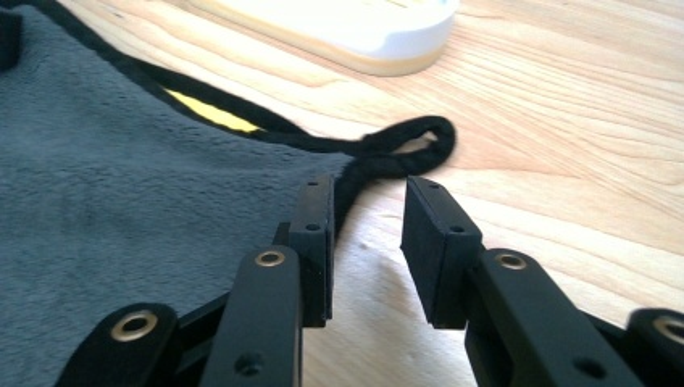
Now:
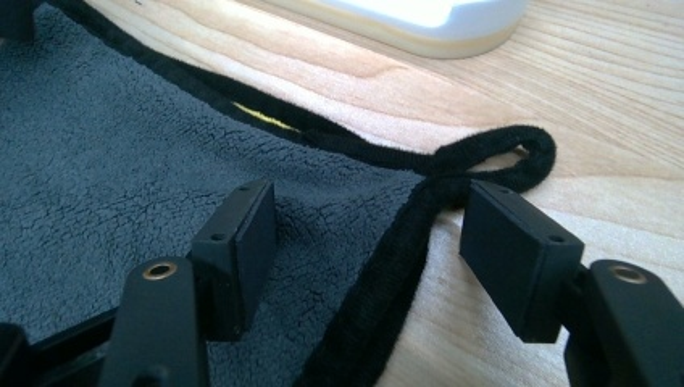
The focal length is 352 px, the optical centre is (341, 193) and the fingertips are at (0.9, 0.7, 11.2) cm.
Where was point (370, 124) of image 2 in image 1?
[316, 124]
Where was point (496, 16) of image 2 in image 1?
[420, 43]
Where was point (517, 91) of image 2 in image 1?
[437, 103]
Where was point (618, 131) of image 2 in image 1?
[512, 137]
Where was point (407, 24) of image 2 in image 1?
[349, 47]
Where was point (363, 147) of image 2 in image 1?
[304, 138]
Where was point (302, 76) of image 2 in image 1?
[260, 83]
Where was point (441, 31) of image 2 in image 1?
[377, 52]
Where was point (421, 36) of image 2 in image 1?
[361, 55]
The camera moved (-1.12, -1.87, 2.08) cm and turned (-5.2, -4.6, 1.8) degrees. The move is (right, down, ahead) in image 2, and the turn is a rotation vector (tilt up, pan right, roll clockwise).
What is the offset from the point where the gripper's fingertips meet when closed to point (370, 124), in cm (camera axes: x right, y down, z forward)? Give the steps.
Same point in image 1: (316, 124)
Lens distortion: small
With the camera's turn undone = (316, 124) rotated by (5.2, 4.6, -1.8) degrees = (341, 91)
Parallax in y = 91 - 124 = -33 px
Pixels from centre = 91 - 193 = -102 px
Depth = (focal length · move down - pixels from centre · move ahead) / parallax = (352 · (-1.87) - (-102) · 2.08) / (-33) = (-658.24 - (-212.16)) / (-33) = -446.08 / (-33) = 13.5 cm
Right of the camera = (x - centre x) · depth / focal length = (370 - 341) · 13.5 / 352 = 1.1 cm
Down from the camera = (y - centre y) · depth / focal length = (124 - 193) · 13.5 / 352 = -2.6 cm
From the fingertips = (right, down, depth) - fingertips = (1.1, -2.6, 13.5) - (0.9, 0.7, 11.2) = (0.2, -3.3, 2.3) cm
Would the fingertips close on that exact spot? no
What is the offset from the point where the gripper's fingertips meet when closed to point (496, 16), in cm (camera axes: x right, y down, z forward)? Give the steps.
Same point in image 1: (420, 43)
Lens distortion: small
With the camera's turn undone = (420, 43) rotated by (5.2, 4.6, -1.8) degrees = (449, -3)
Parallax in x = 449 - 496 = -47 px
Pixels from centre = 449 - 341 = 108 px
Depth = (focal length · move right - pixels from centre · move ahead) / parallax = (352 · (-1.12) - 108 · 2.08) / (-47) = (-394.24 - 224.64) / (-47) = -618.88 / (-47) = 13.2 cm
Right of the camera = (x - centre x) · depth / focal length = (496 - 341) · 13.2 / 352 = 5.8 cm
Down from the camera = (y - centre y) · depth / focal length = (16 - 193) · 13.2 / 352 = -6.6 cm
From the fingertips = (right, down, depth) - fingertips = (5.8, -6.6, 13.2) - (0.9, 0.7, 11.2) = (4.9, -7.3, 2.0) cm
Would the fingertips close on that exact spot? no
